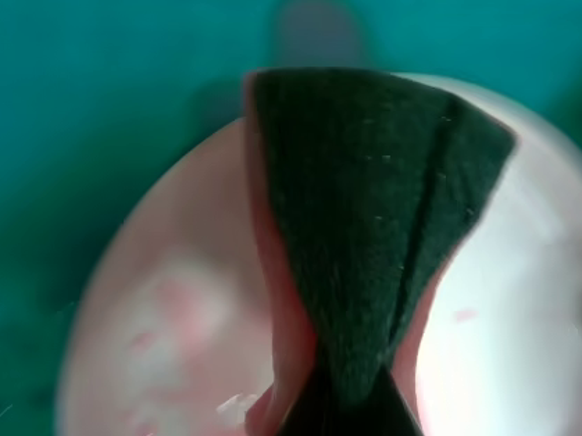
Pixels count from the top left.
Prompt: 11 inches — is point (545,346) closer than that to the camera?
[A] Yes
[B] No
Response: A

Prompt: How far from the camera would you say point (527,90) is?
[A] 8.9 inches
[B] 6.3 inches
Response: B

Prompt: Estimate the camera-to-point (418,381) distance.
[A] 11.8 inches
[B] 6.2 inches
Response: B

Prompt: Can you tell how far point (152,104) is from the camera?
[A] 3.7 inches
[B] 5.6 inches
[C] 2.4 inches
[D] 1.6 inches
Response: B

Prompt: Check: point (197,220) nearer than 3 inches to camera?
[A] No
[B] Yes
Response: A

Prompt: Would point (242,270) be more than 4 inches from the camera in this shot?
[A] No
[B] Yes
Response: B

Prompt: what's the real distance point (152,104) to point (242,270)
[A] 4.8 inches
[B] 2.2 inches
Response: B

